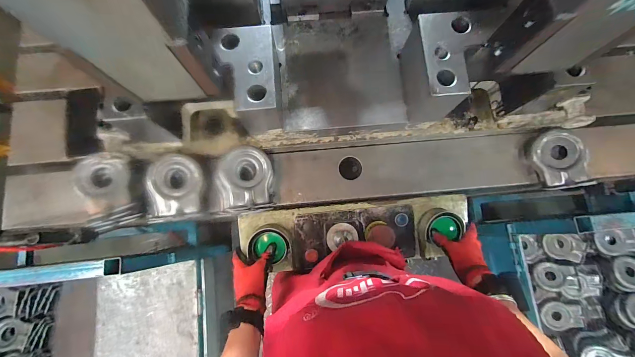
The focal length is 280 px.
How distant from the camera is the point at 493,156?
617 millimetres

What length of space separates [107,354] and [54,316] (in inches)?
8.09

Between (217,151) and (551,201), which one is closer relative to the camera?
(217,151)

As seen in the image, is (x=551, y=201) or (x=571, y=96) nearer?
(x=571, y=96)

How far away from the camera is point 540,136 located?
1.945ft

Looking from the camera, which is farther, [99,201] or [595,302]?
[595,302]

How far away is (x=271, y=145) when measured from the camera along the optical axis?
1.918 feet

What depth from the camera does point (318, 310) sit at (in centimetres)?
28.3

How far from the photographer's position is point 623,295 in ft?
2.752

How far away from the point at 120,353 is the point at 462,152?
1153mm

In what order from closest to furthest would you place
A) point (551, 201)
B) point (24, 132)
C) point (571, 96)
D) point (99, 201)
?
1. point (571, 96)
2. point (99, 201)
3. point (24, 132)
4. point (551, 201)

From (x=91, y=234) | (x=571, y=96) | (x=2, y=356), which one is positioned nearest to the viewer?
(x=571, y=96)

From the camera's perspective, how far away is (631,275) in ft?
2.758

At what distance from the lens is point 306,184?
1.987ft

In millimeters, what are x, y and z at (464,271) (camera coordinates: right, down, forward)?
(268, 168, 512)

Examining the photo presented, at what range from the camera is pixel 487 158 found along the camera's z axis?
0.614 metres

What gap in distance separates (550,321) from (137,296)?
4.364 ft

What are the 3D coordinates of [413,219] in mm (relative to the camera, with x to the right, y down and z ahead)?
(209, 90, 613)

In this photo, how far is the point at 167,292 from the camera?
3.069 ft

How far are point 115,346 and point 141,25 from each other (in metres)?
1.061

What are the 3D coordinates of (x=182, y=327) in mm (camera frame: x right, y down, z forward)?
(-438, 482, 910)

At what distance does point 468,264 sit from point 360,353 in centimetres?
37.7

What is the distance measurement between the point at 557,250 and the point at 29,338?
164.0 cm
